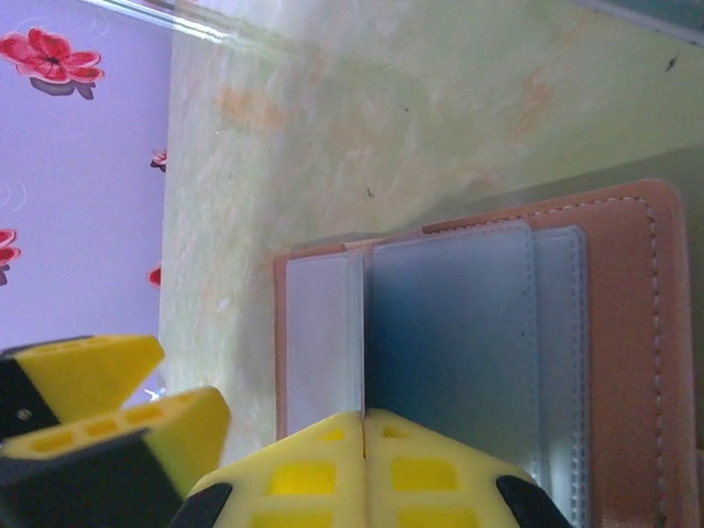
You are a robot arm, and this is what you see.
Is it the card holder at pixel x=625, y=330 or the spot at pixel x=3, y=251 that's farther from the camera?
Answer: The spot at pixel x=3, y=251 is further away.
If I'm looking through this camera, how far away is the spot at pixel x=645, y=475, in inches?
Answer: The depth is 2.8in.
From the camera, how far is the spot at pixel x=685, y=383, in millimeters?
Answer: 66mm, roughly.
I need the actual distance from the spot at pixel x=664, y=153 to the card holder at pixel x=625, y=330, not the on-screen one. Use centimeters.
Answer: Around 3.2cm.
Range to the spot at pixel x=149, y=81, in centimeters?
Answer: Maybe 64.2cm.
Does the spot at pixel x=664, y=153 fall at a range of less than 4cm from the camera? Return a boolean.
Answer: False
